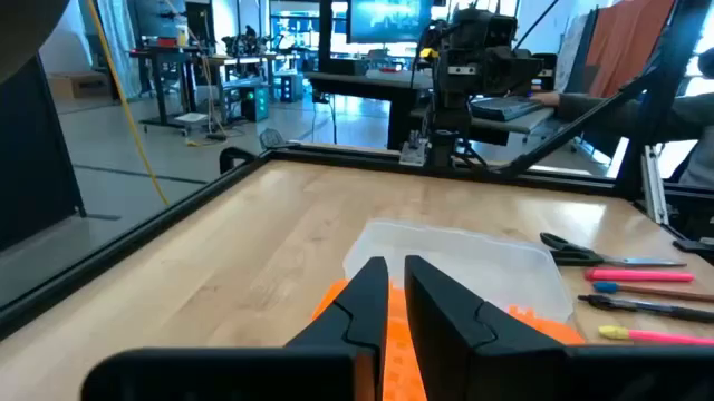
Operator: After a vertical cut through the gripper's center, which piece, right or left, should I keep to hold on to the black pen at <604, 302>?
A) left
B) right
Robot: B
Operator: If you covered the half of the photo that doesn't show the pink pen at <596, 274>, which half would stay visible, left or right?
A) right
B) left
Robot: A
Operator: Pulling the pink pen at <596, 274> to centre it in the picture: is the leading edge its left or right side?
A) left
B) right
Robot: A
